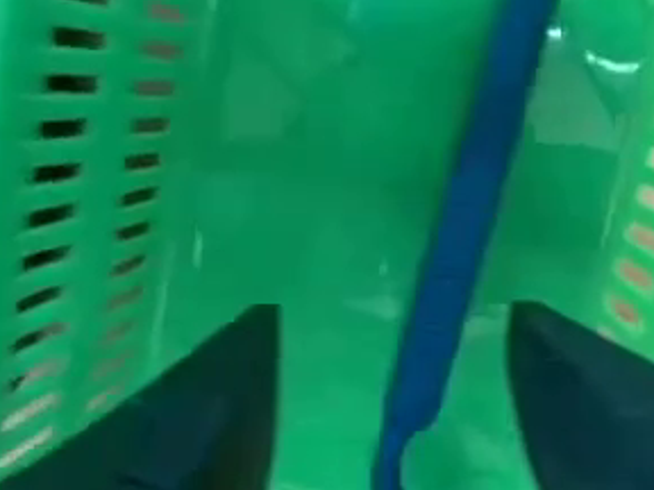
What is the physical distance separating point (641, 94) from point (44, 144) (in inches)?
4.19

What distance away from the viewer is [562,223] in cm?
14.7

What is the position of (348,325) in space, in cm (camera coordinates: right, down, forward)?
(0.5, 1.7, 15.8)

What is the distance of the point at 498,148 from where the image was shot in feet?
0.466

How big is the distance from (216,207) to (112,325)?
32 mm

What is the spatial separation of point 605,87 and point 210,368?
0.322 feet

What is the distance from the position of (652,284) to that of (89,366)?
0.341ft

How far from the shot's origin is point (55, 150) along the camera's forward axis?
0.372 ft

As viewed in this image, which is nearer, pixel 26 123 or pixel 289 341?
pixel 26 123

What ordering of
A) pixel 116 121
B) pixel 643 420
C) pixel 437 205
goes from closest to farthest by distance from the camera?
1. pixel 643 420
2. pixel 116 121
3. pixel 437 205

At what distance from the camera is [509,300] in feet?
0.498

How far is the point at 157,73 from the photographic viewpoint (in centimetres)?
13.6

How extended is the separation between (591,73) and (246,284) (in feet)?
0.269

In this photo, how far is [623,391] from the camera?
76mm

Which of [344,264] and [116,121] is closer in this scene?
[116,121]

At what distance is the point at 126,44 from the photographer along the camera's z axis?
0.124 metres

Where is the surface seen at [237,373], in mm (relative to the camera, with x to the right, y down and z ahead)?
(-10, 14, 82)

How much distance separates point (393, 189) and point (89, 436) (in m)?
0.094

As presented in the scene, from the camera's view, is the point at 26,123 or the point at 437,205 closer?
the point at 26,123

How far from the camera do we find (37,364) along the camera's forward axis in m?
0.124

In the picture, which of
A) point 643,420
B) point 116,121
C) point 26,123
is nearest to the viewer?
point 643,420

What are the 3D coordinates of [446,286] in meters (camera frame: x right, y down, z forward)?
(0.024, 0.008, 0.150)

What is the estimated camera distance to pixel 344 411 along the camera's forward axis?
0.163 m
